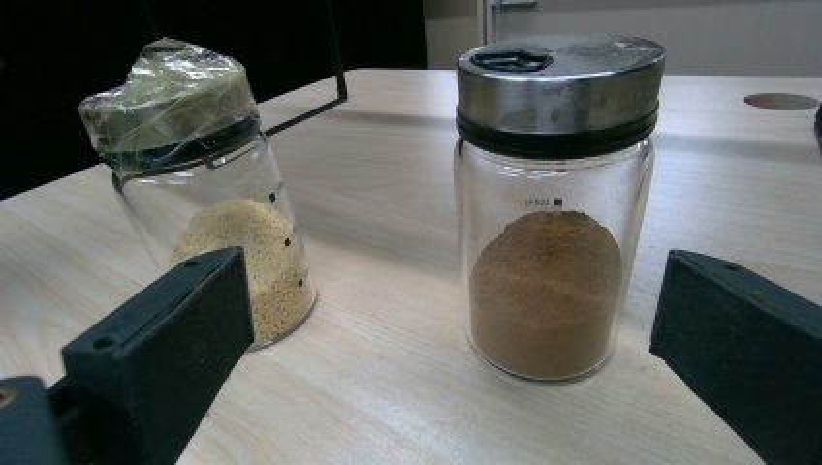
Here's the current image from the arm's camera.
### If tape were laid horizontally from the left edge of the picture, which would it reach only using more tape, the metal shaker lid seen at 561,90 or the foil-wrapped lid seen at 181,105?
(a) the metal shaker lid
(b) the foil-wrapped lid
a

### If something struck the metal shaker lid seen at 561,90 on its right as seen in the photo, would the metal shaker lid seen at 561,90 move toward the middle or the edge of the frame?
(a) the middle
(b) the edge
a

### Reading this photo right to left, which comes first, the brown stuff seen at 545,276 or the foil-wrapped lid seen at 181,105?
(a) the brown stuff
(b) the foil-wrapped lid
a

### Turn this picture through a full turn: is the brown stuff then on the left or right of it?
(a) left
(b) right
b

